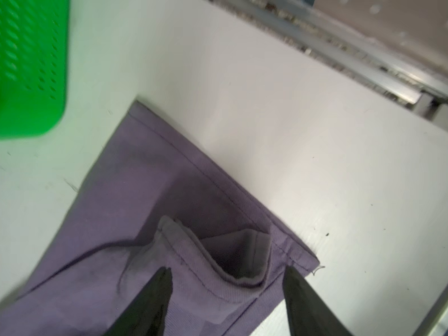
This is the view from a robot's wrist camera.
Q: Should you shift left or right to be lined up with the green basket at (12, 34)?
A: left
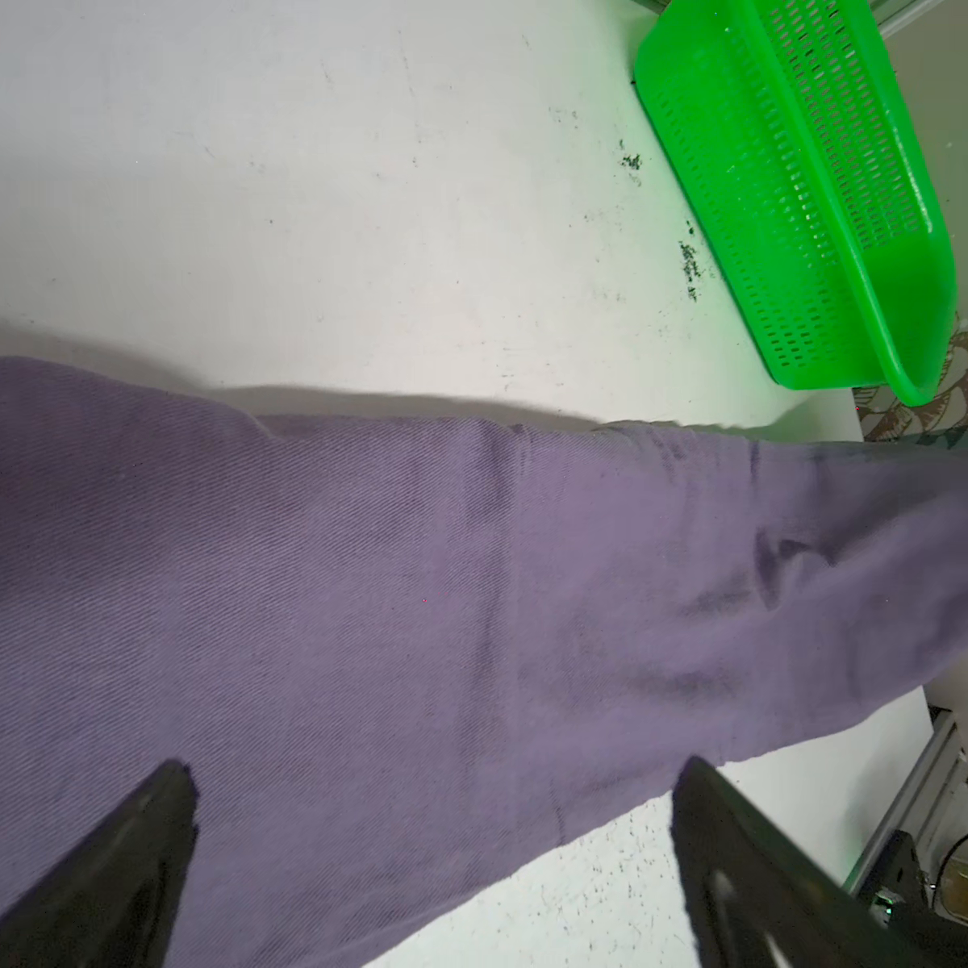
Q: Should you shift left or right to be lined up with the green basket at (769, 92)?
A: right
